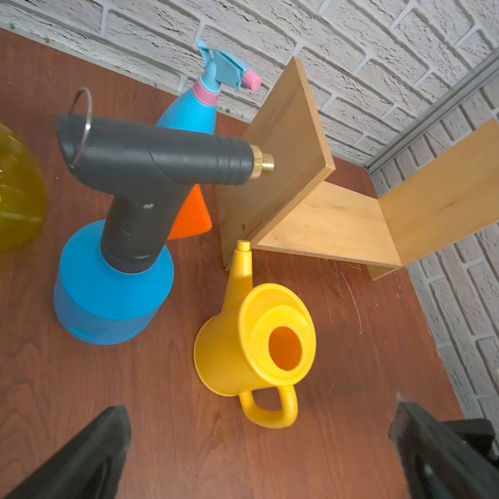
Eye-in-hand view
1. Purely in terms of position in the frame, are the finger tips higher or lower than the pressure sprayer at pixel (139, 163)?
The finger tips are lower in the frame.
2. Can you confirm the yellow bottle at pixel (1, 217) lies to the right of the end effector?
no
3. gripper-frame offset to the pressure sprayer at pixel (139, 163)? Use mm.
It's 59 mm to the left, 63 mm up and 76 mm forward in the gripper's frame.
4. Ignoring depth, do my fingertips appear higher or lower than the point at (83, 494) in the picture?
The fingertips are higher in the picture.
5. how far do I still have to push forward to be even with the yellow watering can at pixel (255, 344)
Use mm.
Roughly 143 mm.
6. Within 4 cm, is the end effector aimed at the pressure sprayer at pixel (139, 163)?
no
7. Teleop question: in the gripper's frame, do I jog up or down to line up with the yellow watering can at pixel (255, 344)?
It's down in the gripper's frame.
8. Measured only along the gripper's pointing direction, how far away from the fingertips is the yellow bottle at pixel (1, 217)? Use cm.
17.4 cm from the fingertips.
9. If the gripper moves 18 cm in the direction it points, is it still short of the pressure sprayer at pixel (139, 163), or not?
no
